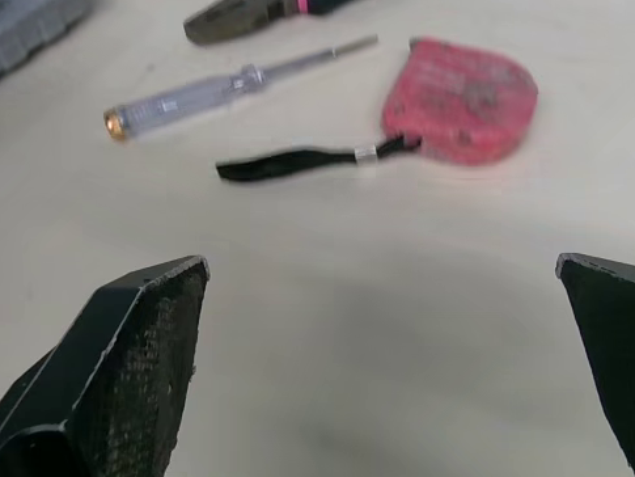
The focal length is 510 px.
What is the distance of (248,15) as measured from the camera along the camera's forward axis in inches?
10.34

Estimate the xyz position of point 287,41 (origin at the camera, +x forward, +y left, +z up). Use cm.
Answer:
(28.2, 1.7, 10.8)

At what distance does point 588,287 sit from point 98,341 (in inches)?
3.17

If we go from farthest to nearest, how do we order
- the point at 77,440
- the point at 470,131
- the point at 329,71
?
the point at 329,71
the point at 470,131
the point at 77,440

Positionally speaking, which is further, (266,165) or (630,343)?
(266,165)

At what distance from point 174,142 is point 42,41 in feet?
0.381

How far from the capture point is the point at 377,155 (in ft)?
0.683

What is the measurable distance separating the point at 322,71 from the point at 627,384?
0.219 metres

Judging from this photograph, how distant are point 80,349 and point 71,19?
0.288m

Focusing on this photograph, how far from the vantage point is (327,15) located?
0.273 metres

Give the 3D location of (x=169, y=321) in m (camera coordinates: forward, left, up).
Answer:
(0.081, 0.023, -0.013)

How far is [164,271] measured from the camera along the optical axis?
8.5 centimetres

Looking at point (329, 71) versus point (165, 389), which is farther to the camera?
point (329, 71)

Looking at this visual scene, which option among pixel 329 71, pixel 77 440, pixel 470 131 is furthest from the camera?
pixel 329 71

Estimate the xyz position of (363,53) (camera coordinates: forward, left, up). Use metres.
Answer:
(0.269, -0.024, 0.097)

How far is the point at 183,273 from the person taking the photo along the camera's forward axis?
0.091m

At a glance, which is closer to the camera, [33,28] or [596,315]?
[596,315]

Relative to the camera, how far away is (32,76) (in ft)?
0.905

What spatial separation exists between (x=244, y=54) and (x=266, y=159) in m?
0.094

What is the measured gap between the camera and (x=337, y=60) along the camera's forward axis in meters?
0.267

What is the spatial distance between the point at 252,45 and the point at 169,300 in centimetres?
23.0

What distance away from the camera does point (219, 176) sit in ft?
0.720

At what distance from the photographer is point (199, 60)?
0.275 meters
